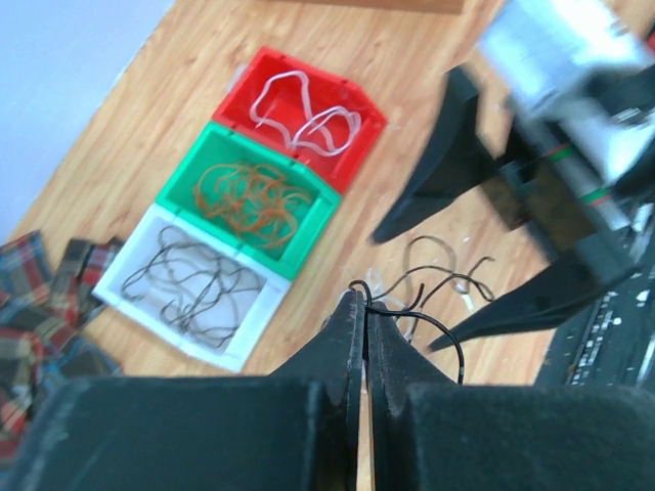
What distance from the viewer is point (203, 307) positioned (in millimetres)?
563

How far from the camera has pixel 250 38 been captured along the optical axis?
0.676 m

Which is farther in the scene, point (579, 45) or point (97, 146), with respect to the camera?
point (97, 146)

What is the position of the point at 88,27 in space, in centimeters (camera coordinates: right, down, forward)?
(-31.9, -29.3, 62.1)

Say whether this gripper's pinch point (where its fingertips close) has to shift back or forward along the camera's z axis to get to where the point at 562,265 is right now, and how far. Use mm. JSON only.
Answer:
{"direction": "forward", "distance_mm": 34}

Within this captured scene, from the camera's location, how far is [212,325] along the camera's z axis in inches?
21.94

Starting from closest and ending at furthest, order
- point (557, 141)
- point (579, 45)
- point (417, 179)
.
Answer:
1. point (579, 45)
2. point (557, 141)
3. point (417, 179)

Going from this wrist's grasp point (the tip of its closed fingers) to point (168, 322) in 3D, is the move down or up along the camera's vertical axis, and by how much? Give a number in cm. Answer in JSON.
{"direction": "down", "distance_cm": 6.8}

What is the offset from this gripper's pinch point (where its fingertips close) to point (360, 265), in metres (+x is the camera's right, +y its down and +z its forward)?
(0.029, 0.005, 0.405)

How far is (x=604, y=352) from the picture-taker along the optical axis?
1.562 feet

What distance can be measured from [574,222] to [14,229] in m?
0.716

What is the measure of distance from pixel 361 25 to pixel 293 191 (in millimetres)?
284

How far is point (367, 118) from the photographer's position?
1.832ft

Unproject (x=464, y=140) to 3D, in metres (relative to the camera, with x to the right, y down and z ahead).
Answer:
(0.071, -0.055, 0.225)

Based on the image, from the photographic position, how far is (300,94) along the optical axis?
2.002 feet

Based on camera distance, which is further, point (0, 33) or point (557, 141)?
point (0, 33)

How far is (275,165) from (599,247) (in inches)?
16.31

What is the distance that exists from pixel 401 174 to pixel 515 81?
1.420 feet

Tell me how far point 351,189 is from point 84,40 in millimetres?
413

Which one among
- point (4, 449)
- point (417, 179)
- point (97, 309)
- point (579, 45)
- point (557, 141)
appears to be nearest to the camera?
point (579, 45)

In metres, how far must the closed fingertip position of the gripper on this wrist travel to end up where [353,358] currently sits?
0.058

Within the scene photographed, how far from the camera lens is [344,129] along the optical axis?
1.961 ft

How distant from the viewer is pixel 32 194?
0.654 m

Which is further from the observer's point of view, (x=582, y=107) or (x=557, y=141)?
(x=557, y=141)

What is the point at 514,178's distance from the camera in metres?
0.230

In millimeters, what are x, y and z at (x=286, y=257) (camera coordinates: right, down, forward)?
(-47, 14, 524)

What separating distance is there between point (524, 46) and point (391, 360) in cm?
11.8
